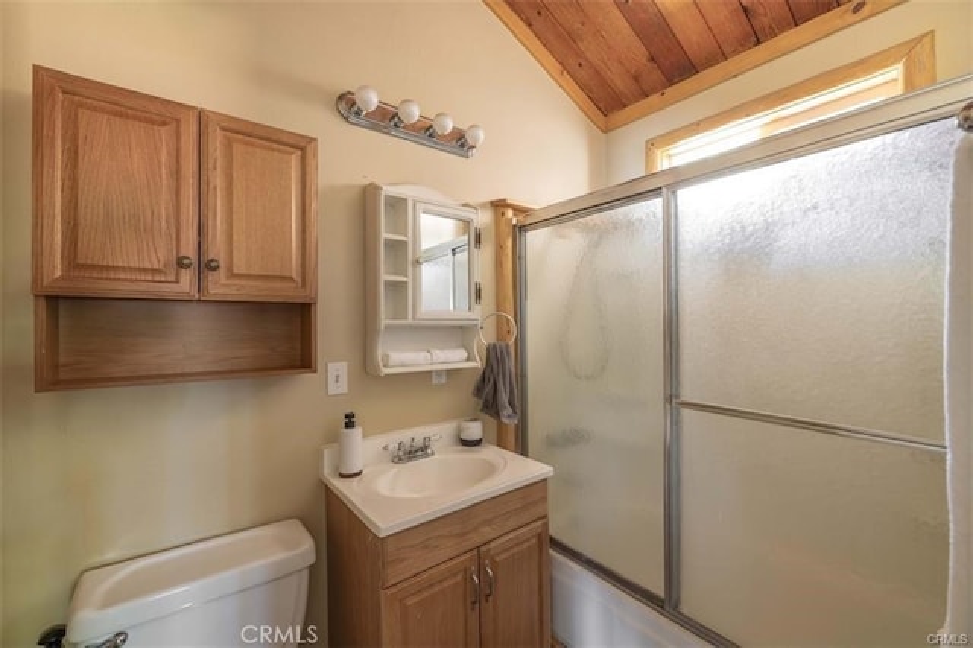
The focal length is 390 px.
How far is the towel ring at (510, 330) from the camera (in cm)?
184.1
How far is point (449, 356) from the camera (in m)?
1.607
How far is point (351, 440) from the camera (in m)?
1.312
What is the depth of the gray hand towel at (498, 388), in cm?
169.9
